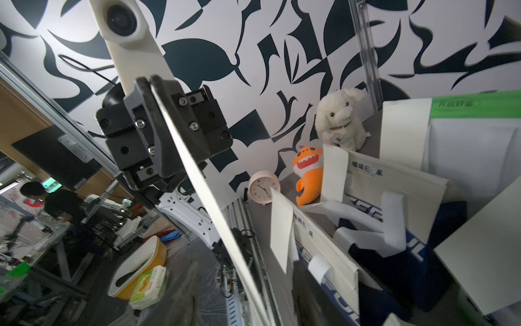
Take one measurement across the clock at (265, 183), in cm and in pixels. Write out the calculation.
Physical span ≈ 13.6 cm
Endpoints: (253, 200), (273, 173)
Span in pixels = √((273 − 253)² + (200 − 173)²) = 34 px
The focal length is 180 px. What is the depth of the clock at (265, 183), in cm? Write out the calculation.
Distance = focal length × physical span / span in pixels = 180 × 13.6 / 34 = 72.0 cm
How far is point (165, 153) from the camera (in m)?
0.12
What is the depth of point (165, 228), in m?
0.95
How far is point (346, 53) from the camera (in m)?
0.71
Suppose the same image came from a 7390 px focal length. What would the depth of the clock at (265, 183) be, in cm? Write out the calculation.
Distance = focal length × physical span / span in pixels = 7390 × 13.6 / 34 = 2956.0 cm
